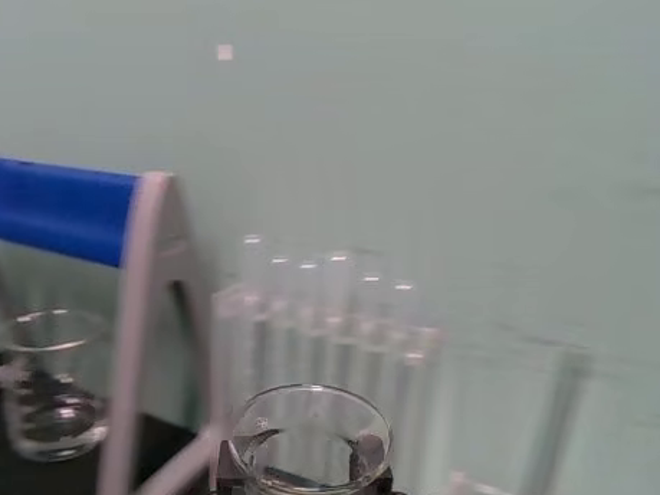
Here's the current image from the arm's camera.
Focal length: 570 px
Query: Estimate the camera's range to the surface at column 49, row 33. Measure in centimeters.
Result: I'd say 52.1 centimeters.
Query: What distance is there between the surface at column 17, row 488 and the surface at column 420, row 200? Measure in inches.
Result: The distance is about 15.9 inches.
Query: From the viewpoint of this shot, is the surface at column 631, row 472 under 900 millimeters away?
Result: yep
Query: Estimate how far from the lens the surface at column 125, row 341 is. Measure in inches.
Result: Maybe 15.2 inches.
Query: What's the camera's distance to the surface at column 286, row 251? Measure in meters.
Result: Maybe 0.461 meters.
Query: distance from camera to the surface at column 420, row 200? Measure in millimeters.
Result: 404 millimeters or so.
